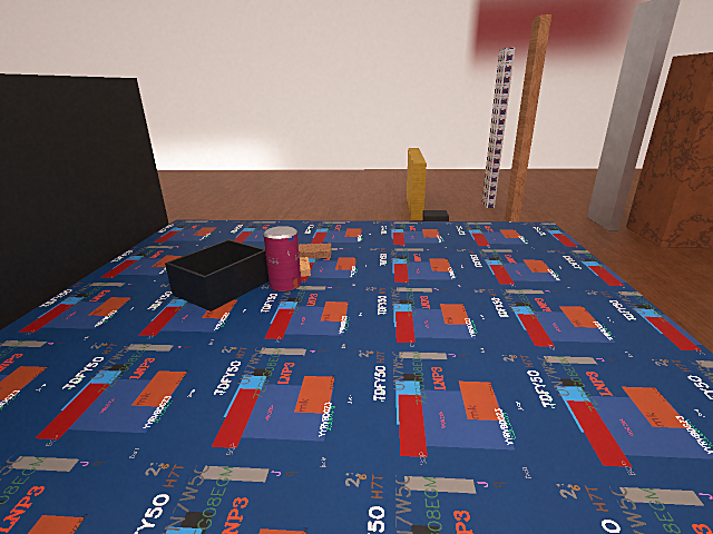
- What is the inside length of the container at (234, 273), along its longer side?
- Around 146 millimetres
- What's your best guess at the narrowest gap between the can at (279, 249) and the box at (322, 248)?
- Around 108 millimetres
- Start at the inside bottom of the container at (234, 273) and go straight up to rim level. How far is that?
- Around 66 millimetres
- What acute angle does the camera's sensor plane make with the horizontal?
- Around 66°
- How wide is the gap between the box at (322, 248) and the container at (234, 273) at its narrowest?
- Around 118 millimetres
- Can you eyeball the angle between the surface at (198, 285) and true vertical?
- Around 0°
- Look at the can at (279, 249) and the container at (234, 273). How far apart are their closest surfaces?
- Around 12 millimetres
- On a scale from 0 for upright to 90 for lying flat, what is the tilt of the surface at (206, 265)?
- Around 0°
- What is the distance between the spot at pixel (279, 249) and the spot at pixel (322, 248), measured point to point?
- Around 217 millimetres
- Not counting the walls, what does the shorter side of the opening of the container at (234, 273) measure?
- Around 112 millimetres
